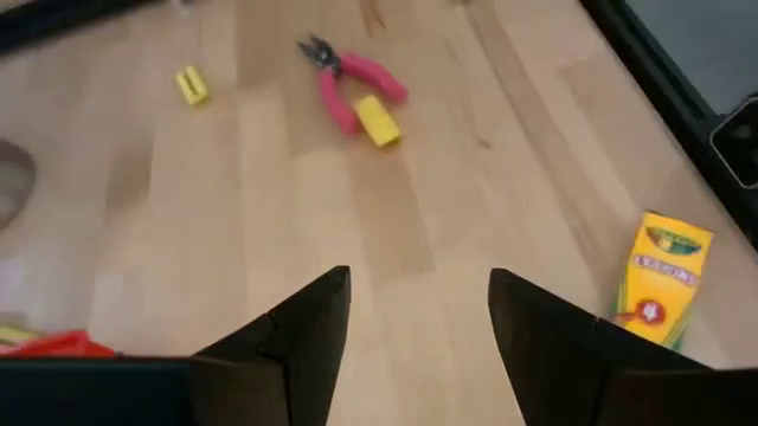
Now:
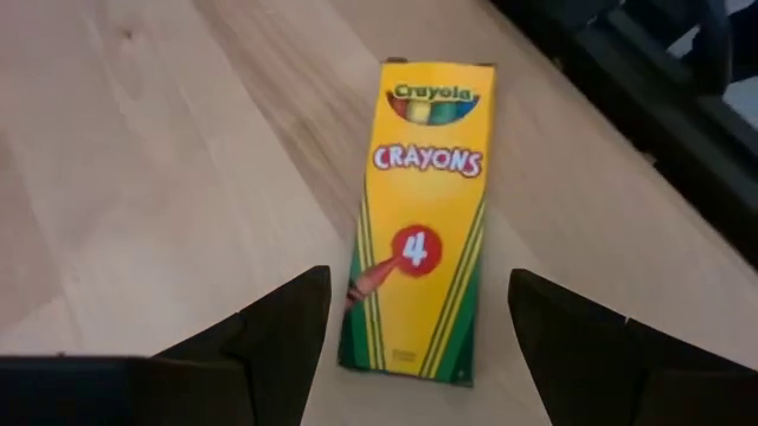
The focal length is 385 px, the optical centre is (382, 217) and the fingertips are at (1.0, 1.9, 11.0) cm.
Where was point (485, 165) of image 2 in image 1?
[697, 282]
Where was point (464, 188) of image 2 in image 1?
[683, 290]
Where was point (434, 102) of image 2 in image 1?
[674, 241]
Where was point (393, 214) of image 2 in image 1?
[640, 290]
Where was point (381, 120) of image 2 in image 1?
[641, 241]
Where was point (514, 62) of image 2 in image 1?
[724, 231]
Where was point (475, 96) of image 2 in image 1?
[699, 245]
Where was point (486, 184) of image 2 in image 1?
[696, 293]
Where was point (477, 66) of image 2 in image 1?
[703, 229]
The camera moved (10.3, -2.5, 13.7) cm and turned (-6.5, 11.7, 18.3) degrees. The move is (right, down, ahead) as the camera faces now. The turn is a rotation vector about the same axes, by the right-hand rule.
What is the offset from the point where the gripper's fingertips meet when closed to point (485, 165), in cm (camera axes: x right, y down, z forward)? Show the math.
In image 1: (697, 282)
Lens distortion: too large to triangulate
Depth ≈ 11.5 cm
Right of the camera = (x - centre x) · depth / focal length = (485 - 382) · 11.5 / 385 = 3.1 cm
Down from the camera = (y - centre y) · depth / focal length = (165 - 217) · 11.5 / 385 = -1.6 cm
Offset = (right, down, depth) - fingertips = (3.1, -1.6, 11.5) - (1.0, 1.9, 11.0) = (2.1, -3.5, 0.5) cm
Is that point where the fingertips would close? no
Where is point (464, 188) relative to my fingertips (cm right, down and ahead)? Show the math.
In image 1: (683, 290)
Lens distortion: small
With the camera's turn undone = (683, 290) rotated by (6.5, -11.7, -18.3) degrees = (573, 166)
Parallax in x = 573 - 464 = 109 px
Pixels from centre = 573 - 382 = 191 px
Depth = (focal length · move right - pixels from centre · move ahead) / parallax = (385 · 10.3 - 191 · 13.7) / 109 = (3965.5 - 2616.7) / 109 = 1348.8 / 109 = 12.4 cm
Right of the camera = (x - centre x) · depth / focal length = (464 - 382) · 12.4 / 385 = 2.6 cm
Down from the camera = (y - centre y) · depth / focal length = (188 - 217) · 12.4 / 385 = -0.9 cm
Offset = (right, down, depth) - fingertips = (2.6, -0.9, 12.4) - (1.0, 1.9, 11.0) = (1.6, -2.8, 1.4) cm
Is that point where the fingertips would close? no
